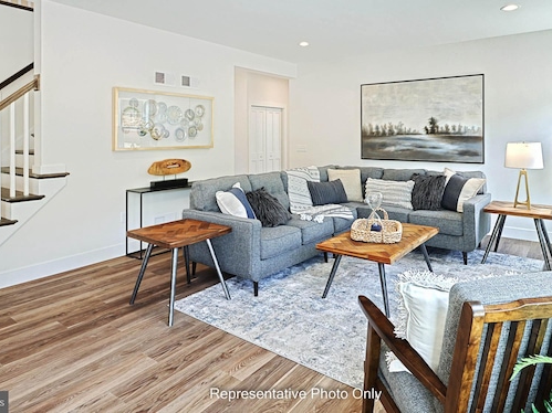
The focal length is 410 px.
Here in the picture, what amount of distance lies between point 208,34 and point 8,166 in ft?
8.90

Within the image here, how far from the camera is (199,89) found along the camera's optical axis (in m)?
5.36

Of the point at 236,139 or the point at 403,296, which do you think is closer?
the point at 403,296

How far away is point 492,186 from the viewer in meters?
5.32

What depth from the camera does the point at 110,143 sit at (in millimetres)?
4498

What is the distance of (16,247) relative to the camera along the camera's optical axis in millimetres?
3857

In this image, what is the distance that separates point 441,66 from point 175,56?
355 centimetres

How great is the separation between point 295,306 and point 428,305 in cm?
199

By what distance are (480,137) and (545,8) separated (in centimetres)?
175

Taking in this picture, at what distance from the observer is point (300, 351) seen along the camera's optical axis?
2494 millimetres

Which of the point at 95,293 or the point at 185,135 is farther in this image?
the point at 185,135

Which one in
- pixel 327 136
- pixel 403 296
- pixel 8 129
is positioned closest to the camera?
pixel 403 296

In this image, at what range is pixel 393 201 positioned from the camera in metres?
4.84

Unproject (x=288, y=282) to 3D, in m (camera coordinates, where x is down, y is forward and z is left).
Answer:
(0.68, 3.69, -0.11)

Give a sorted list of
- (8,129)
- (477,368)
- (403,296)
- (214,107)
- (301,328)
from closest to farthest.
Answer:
(477,368), (403,296), (301,328), (8,129), (214,107)

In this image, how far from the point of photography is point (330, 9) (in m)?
4.03

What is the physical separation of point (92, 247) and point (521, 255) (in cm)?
468

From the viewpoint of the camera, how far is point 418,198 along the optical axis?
4656 mm

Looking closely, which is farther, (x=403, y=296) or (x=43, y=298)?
(x=43, y=298)

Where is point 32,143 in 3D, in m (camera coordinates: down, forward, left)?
(-0.72, 4.75, 2.74)

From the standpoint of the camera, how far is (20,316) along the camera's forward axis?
3112mm

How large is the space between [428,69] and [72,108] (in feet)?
14.9

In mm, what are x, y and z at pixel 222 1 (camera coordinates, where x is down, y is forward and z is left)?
(-1906, 3825, 489)
